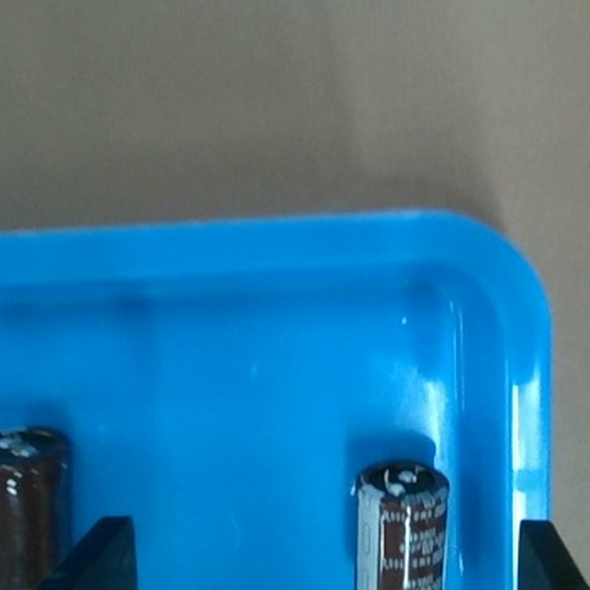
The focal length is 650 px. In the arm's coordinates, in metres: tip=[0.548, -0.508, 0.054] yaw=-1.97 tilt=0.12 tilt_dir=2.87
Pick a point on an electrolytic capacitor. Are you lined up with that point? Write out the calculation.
Electrolytic capacitor: pixel (403, 545)
Where the gripper would land: (334, 456)
Offset right in the image ~ 0.022 m
Offset up in the image ~ -0.016 m
Image right, in the arm's axes = (cos(yaw), sin(yaw)) = (cos(-1.97), sin(-1.97)) = (-0.389, -0.921)
Image up, in the arm's axes = (-sin(yaw), cos(yaw)) = (0.921, -0.389)
Move = offset right * image right + offset up * image up = 0.022 * (-0.389, -0.921) + (-0.016) * (0.921, -0.389) = (-0.023, -0.014) m
Goal = tip + move = (0.548, -0.508) + (-0.023, -0.014) = (0.525, -0.522) m
Distance to move = sqrt((-0.023)**2 + (-0.014)**2) = 0.027 m
Lined up (within 0.02 m)? 0.027 >= 0.02, so no
